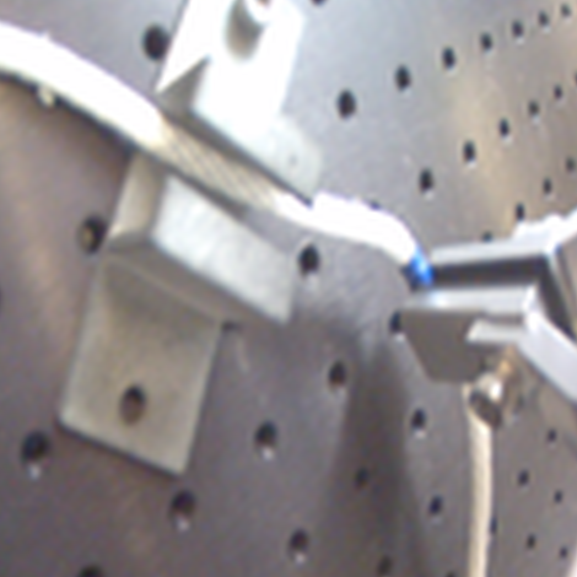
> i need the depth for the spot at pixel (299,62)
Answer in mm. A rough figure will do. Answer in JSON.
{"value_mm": 141}
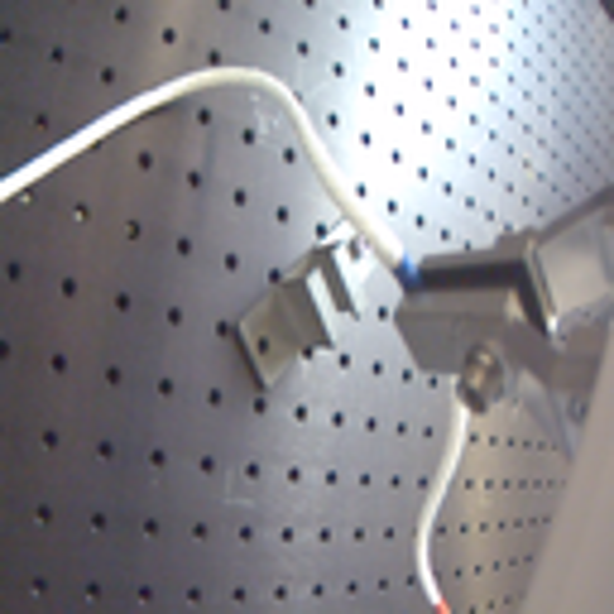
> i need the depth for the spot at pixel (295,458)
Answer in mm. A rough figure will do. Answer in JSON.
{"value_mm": 257}
